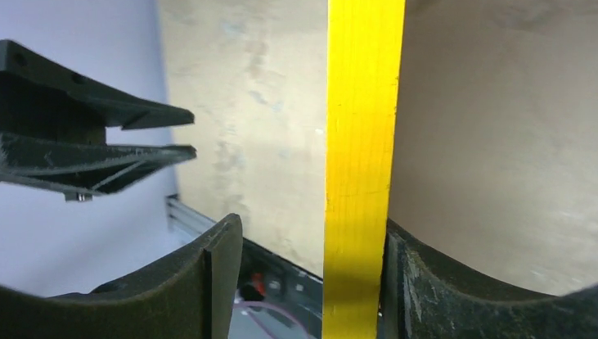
1. Can you tell how far the surface at [297, 124] is from the camera?
50.1 centimeters
2. How far away does the surface at [145, 304] sit from the point where this was shot?
6.0 centimeters
3. Say how far the surface at [7, 209] is from the surface at [145, 304].
73.1 centimeters
4. Need depth of the surface at [79, 122] from the camera.
26.2 centimeters
5. Is the surface at [420, 135] further back in the scene than the surface at [51, 124]?
yes
